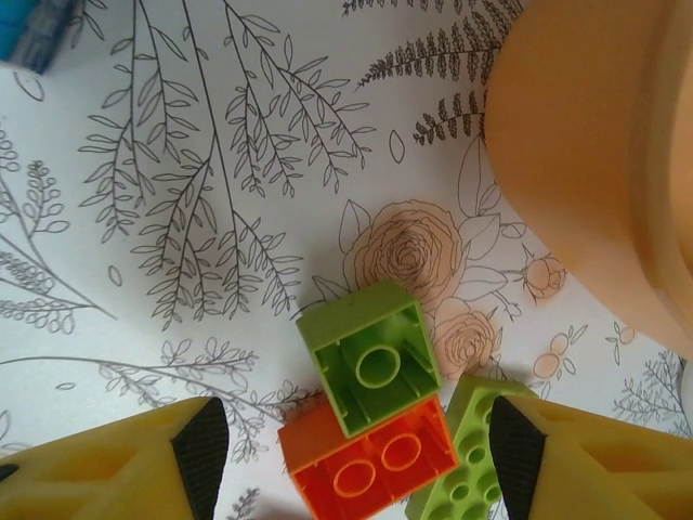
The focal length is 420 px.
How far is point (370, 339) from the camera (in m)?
0.115
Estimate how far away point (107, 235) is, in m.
0.105
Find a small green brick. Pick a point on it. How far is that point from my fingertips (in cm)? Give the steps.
Where the fingertips would meet: pixel (358, 415), depth ≈ 9.4 cm
Small green brick: pixel (366, 340), depth ≈ 11.5 cm
Ahead = object depth − fingertip depth = 11.5 − 9.4 = 2.1 cm
Right of the fingertips ≈ 0.3 cm
Down from the fingertips ≈ -1.3 cm
Total distance = √(ahead² + right² + down²) = √(2.1² + 0.3² + (-1.3)²) = 2.5 cm
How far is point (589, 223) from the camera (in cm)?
9.8
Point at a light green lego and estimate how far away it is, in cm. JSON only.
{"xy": [462, 495], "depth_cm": 15.8}
